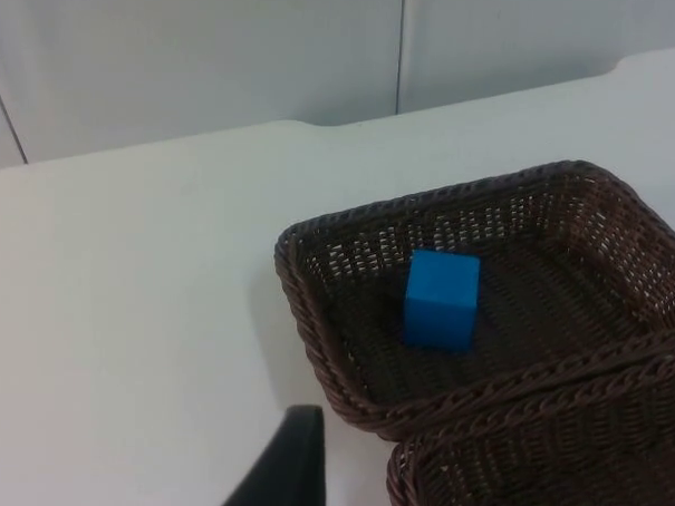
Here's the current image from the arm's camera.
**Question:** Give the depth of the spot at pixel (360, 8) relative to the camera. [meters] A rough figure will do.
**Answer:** 0.68 m

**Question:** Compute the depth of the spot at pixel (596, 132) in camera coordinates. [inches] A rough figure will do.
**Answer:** 29 in

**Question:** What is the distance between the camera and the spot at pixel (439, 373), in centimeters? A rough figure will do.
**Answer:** 49 cm

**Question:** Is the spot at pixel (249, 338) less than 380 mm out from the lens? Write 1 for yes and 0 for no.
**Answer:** 0

